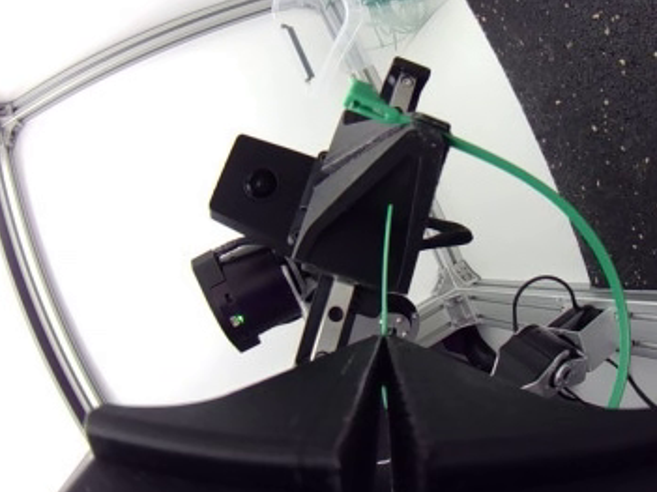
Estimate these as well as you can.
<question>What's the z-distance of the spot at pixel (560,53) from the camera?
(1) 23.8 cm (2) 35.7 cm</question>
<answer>(2) 35.7 cm</answer>
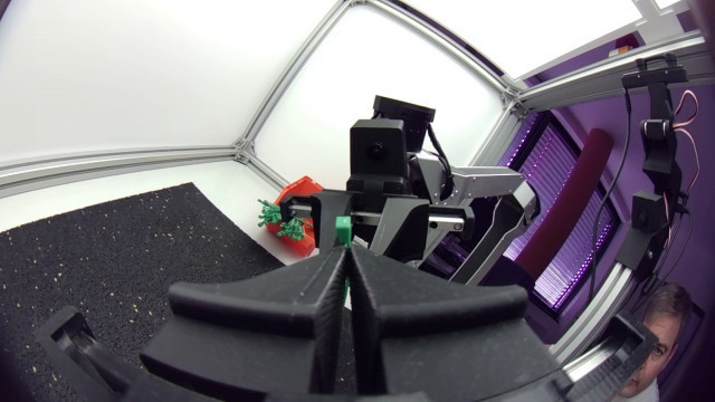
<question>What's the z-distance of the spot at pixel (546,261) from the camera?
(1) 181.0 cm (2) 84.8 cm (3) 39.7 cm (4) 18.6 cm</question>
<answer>(1) 181.0 cm</answer>
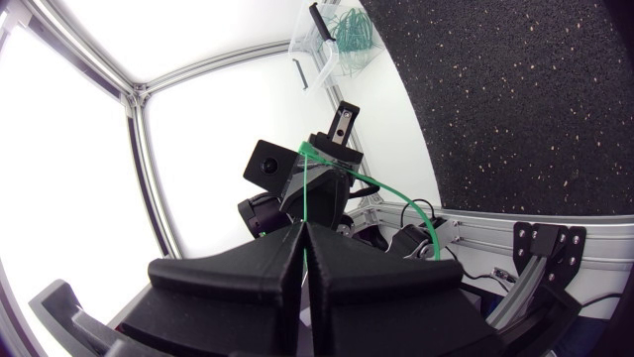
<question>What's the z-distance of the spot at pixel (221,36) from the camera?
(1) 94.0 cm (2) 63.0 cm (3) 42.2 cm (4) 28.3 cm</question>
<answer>(2) 63.0 cm</answer>
